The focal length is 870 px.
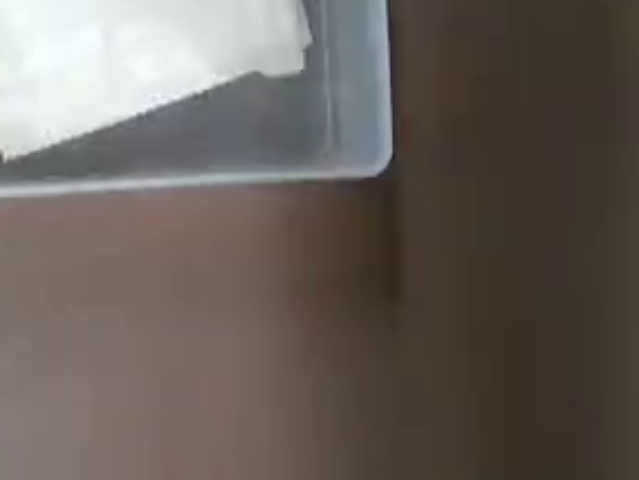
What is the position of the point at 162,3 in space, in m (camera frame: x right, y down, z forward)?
(-0.091, -0.136, 0.499)

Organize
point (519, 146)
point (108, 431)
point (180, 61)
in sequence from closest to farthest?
point (180, 61) < point (108, 431) < point (519, 146)

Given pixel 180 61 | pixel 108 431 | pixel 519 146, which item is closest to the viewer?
pixel 180 61

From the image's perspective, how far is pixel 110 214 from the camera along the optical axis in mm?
575

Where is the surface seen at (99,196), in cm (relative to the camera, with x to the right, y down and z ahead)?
(-14.8, -3.0, 57.3)

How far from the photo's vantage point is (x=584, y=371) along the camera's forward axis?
62.2 centimetres

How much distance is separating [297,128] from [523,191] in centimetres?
15.8

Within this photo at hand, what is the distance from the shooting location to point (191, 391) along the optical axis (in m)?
0.585

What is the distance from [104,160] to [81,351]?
0.130 metres

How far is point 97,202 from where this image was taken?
1.881 feet

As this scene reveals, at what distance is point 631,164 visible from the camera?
62.7cm

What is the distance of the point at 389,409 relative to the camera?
1.985ft

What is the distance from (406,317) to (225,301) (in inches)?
4.86

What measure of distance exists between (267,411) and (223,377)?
3.8cm

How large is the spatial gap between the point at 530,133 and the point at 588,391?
0.180 metres

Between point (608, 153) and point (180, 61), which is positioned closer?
point (180, 61)

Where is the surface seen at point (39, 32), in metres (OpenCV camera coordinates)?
(-0.162, -0.121, 0.490)

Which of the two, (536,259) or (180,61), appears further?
(536,259)

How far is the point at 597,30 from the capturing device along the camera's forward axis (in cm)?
62.2

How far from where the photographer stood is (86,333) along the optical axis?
57.3 centimetres

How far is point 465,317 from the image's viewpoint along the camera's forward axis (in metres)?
0.610

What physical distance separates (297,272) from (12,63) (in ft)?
0.754
